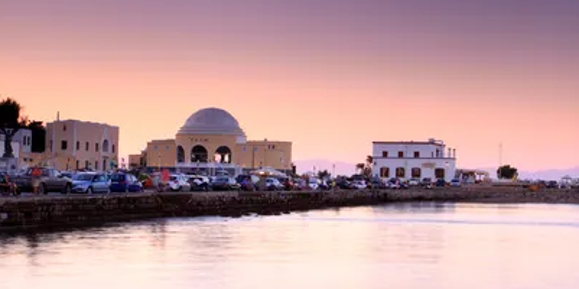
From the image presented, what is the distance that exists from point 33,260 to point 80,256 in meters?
2.40

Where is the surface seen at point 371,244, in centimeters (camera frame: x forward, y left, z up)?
(4399, -384, -469)

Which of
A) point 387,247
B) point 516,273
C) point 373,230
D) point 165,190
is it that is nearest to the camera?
point 516,273

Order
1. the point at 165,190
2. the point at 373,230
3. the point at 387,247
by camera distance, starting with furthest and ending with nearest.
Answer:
1. the point at 165,190
2. the point at 373,230
3. the point at 387,247

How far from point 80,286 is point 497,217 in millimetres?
55483

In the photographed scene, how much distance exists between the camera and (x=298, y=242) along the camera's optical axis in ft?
148

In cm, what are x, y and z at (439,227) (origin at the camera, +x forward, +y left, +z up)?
(5975, -956, -529)

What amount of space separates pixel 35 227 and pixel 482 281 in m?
24.9

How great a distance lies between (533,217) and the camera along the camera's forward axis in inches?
3100

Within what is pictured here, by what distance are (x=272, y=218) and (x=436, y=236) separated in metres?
18.3

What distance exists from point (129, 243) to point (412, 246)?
12853 mm

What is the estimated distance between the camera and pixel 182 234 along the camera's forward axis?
47.2 meters

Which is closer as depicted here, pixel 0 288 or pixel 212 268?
pixel 0 288

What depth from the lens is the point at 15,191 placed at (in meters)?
53.2

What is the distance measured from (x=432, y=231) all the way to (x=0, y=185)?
24.9m

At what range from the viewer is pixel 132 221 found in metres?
57.0

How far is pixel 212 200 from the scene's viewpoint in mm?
71431

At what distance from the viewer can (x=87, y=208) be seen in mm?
52805

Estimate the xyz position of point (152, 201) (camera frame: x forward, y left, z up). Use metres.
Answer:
(62.41, 8.95, -3.73)

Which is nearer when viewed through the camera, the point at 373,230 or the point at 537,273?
the point at 537,273

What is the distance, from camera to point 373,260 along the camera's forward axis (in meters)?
36.3

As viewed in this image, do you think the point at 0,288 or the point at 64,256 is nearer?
the point at 0,288

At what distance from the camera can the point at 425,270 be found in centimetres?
3289
